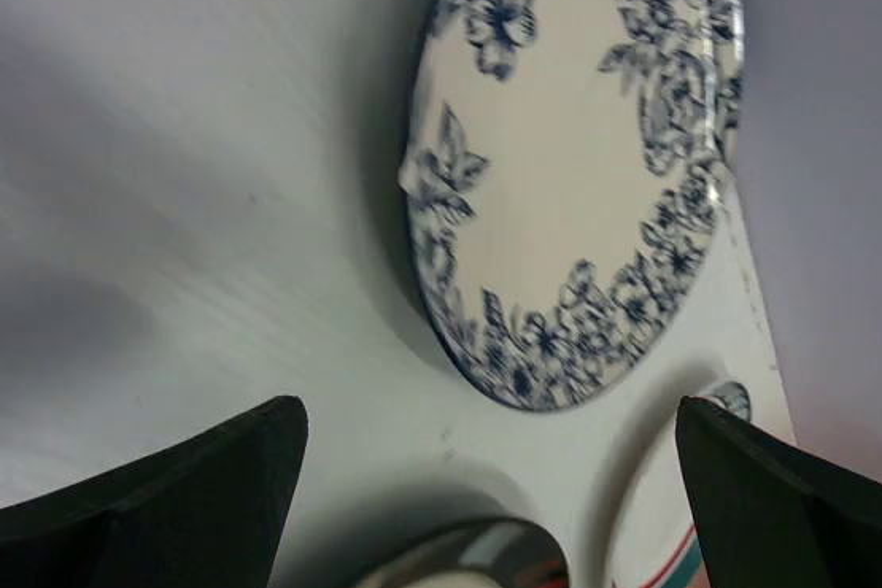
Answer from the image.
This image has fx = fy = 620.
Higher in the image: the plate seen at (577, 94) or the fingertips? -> The plate seen at (577, 94).
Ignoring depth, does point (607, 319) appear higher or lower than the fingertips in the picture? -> Higher.
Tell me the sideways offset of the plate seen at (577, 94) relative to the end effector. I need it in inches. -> Right by 1.2 inches.
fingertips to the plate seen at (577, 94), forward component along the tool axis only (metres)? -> 0.147 metres.
